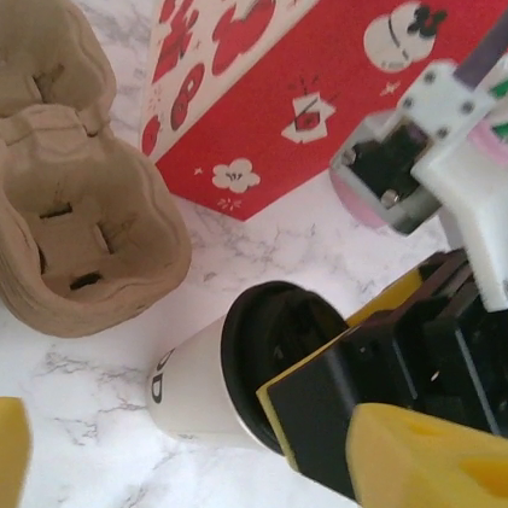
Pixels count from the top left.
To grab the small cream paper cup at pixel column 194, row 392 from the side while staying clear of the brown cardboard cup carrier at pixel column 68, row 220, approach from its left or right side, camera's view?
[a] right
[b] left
a
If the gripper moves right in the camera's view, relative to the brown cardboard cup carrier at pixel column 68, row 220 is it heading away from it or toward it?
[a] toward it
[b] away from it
b
